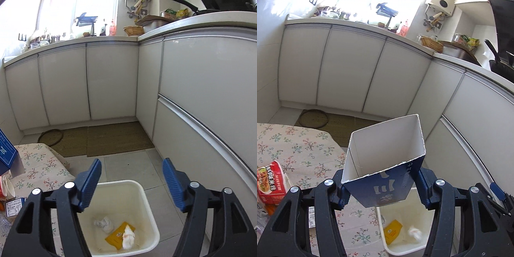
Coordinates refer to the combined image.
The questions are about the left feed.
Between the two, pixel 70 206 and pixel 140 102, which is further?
pixel 140 102

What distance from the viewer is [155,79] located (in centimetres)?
64.5

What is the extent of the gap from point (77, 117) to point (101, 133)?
0.822ft

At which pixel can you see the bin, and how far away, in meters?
(118, 183), 0.338 meters

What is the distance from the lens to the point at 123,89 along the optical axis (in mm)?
961

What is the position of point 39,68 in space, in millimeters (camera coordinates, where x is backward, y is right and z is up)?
(-676, -702, 468)

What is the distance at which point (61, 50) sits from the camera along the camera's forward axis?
2.182 feet

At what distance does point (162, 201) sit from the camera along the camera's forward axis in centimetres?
51.4

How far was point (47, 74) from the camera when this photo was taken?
728mm

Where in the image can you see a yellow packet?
[114, 237]

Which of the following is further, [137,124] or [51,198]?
[137,124]

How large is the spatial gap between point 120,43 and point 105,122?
694 mm

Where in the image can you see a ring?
(50, 136)

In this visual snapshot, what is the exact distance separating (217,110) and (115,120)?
919 mm

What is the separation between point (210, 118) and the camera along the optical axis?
1.018 feet

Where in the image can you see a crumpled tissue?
(128, 236)

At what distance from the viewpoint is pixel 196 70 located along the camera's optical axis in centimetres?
32.8

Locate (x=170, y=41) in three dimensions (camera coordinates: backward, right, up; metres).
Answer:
(-0.425, 0.186, 0.392)

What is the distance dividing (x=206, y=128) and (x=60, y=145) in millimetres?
961

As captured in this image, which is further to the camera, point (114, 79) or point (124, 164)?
point (114, 79)

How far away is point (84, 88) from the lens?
875mm

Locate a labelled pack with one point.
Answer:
(14, 207)
